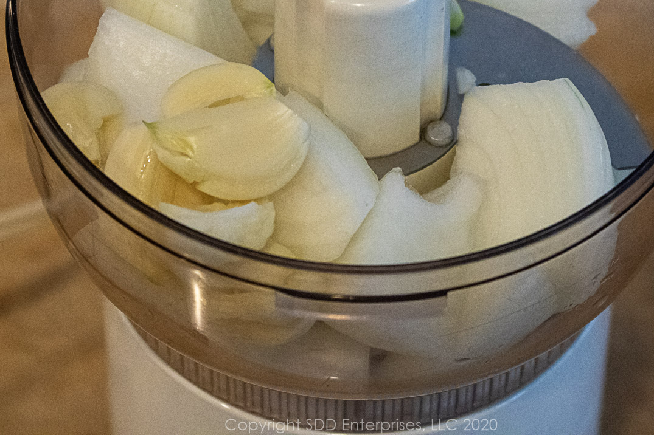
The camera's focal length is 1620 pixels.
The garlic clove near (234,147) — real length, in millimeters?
around 27 millimeters
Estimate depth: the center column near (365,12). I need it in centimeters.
around 30 centimeters
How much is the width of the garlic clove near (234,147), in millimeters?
around 17 millimeters
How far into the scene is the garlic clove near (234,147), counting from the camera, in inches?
around 11 inches
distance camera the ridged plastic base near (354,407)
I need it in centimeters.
around 31 centimeters
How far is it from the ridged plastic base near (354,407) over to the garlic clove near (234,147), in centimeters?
around 6 centimeters
